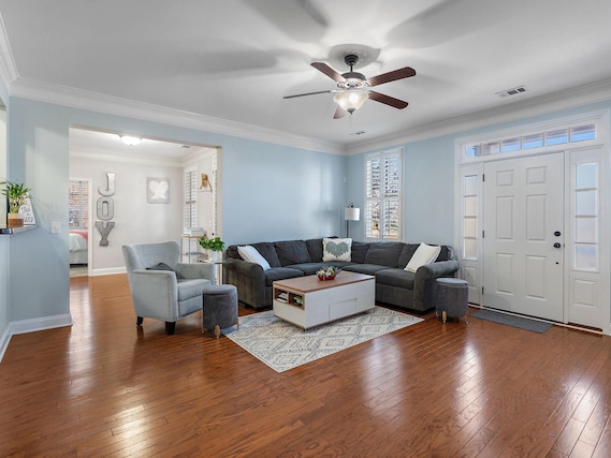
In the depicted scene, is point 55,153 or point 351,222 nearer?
point 55,153

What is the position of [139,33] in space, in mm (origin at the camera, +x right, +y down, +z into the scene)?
(-1370, -1615, 2750)

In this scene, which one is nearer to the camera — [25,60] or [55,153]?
[25,60]

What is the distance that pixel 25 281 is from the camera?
3.80m

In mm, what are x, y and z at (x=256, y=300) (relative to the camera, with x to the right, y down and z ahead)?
(-675, 997, 4542)

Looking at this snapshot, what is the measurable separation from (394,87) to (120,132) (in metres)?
3.52

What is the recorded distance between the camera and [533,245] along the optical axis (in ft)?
13.6

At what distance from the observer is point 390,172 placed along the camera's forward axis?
5989mm

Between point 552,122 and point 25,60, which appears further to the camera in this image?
point 552,122

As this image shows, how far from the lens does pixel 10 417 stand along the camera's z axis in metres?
2.20

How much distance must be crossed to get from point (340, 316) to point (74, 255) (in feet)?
24.3

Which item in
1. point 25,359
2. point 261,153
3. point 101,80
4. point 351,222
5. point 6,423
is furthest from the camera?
point 351,222

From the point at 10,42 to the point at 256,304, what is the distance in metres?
3.63

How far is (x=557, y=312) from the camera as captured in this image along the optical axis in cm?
393

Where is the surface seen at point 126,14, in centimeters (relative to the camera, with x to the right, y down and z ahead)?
(-134, -161, 250)

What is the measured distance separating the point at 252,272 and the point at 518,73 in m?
3.93

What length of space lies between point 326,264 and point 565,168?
359 centimetres

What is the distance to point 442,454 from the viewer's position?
177cm

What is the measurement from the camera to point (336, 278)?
168 inches

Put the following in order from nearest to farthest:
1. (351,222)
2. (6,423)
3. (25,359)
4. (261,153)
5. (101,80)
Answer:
1. (6,423)
2. (25,359)
3. (101,80)
4. (261,153)
5. (351,222)

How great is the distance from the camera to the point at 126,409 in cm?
227

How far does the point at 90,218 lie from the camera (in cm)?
748

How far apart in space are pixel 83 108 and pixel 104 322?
2.64 meters
